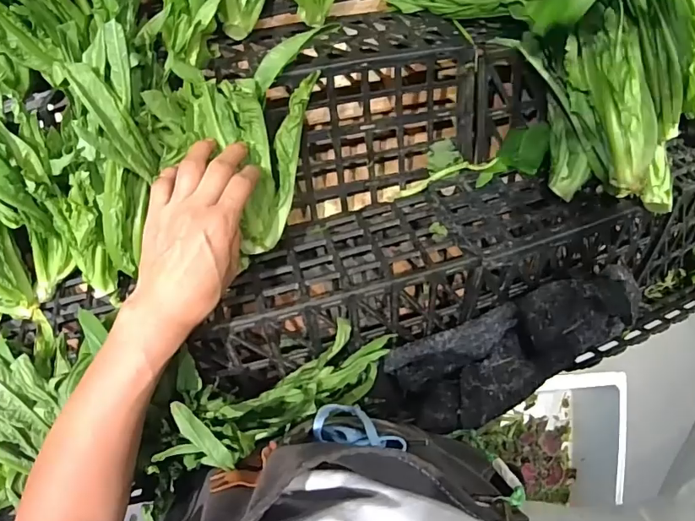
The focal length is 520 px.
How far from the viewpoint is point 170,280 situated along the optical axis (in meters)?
0.337

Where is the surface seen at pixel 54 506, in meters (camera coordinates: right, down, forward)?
(-0.190, 0.164, 0.271)

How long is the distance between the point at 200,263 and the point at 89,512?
0.189m

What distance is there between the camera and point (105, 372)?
0.315 metres

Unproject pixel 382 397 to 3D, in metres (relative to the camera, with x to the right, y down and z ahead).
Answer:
(0.038, 0.145, 0.535)

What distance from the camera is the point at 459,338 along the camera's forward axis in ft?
1.582

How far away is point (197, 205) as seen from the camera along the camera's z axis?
1.152 ft

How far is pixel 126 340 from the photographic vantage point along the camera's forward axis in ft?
1.060

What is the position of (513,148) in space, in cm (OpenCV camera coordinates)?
(17.5, -11.6, 51.5)

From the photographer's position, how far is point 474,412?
46.1cm

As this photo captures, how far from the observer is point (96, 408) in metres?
0.301

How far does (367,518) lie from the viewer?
24.6cm

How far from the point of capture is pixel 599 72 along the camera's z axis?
1.216 feet
